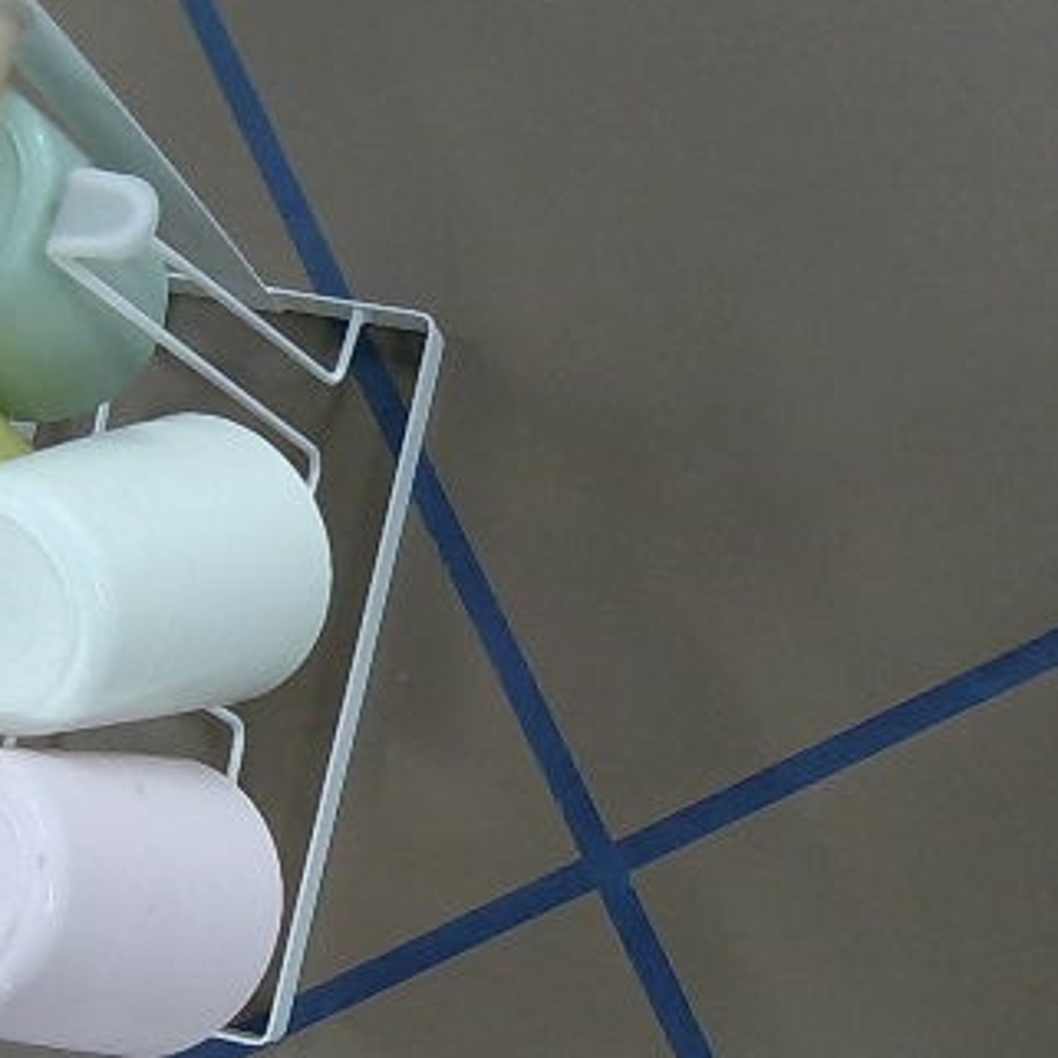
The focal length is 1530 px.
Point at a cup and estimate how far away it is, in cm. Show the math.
Pixel: (37, 898)
Opposite edges: (45, 1042), (71, 753)
Span in pixels = sqrt((71 - 45)**2 + (1042 - 753)**2) = 290 px
True span ~ 6.2 cm
Depth = focal length * true span / span in pixels = 1530 * 6.2 / 290 = 32.7 cm
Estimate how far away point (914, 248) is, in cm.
46.1
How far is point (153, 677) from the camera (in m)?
0.340
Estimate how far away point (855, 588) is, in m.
0.450
